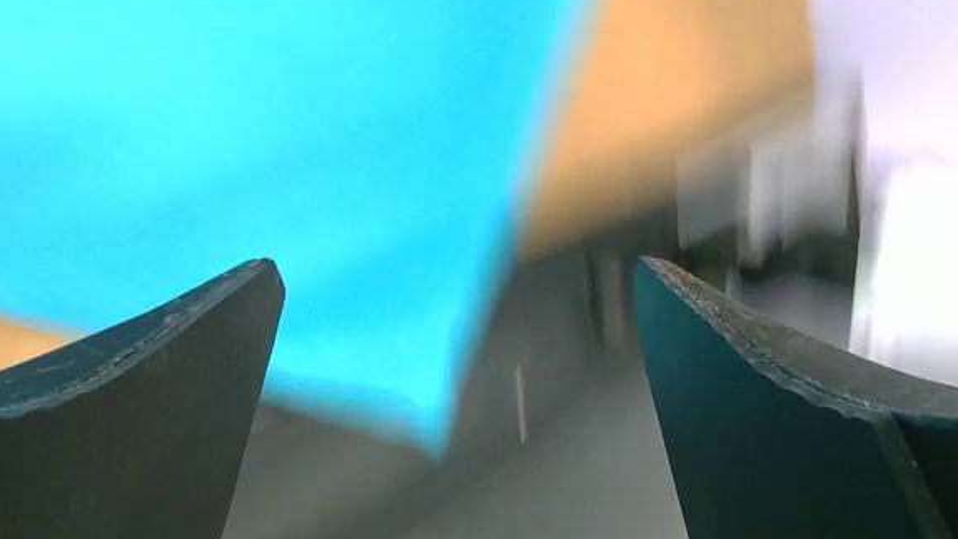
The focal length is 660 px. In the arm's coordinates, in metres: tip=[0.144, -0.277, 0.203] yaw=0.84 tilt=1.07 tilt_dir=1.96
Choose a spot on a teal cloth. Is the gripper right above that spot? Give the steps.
Teal cloth: pixel (252, 25)
Spot straight below the gripper: (211, 247)
Gap right in the picture ≈ 0.018 m
Gap up in the picture ≈ 0.106 m
Picture right, in the arm's axes = (cos(yaw), sin(yaw)) = (cos(0.84), sin(0.84)) = (0.667, 0.745)
Picture up, in the arm's axes = (-sin(yaw), cos(yaw)) = (-0.745, 0.667)
Move = gap right * picture right + gap up * picture up = 0.018 * (0.667, 0.745) + 0.106 * (-0.745, 0.667) = (-0.067, 0.084) m
Target = tip + move = (0.144, -0.277) + (-0.067, 0.084) = (0.077, -0.193) m
Length of the move = sqrt((-0.067)^2 + 0.084^2) = 0.107 m
Lined up (within 0.02 m)? 0.107 >= 0.02, so no
